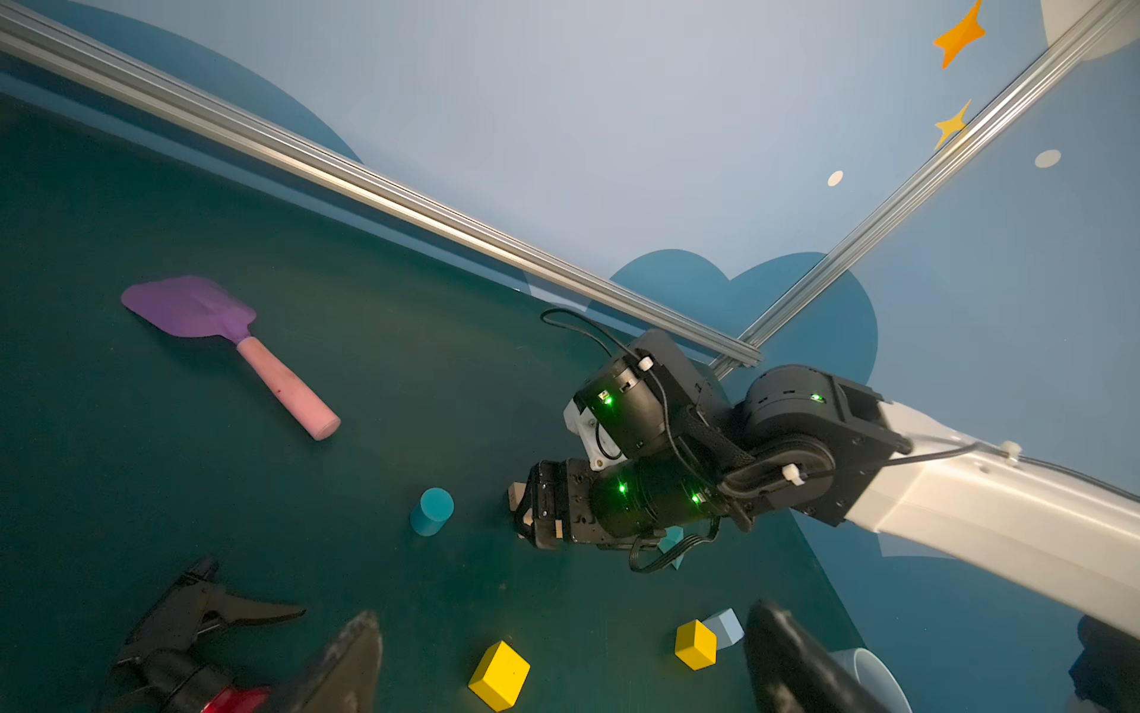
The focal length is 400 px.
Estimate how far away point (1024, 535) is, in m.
0.195
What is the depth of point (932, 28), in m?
0.586
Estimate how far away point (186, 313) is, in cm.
32.6
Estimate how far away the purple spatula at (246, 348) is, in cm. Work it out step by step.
Real span ~ 16.8 cm
Endpoints: (152, 282), (322, 401)
Span in the image = sqrt((322 - 152)**2 + (401 - 282)**2) = 208 px
Distance = focal length * real span / span in the image = 400 * 16.8 / 208 = 32.3 cm
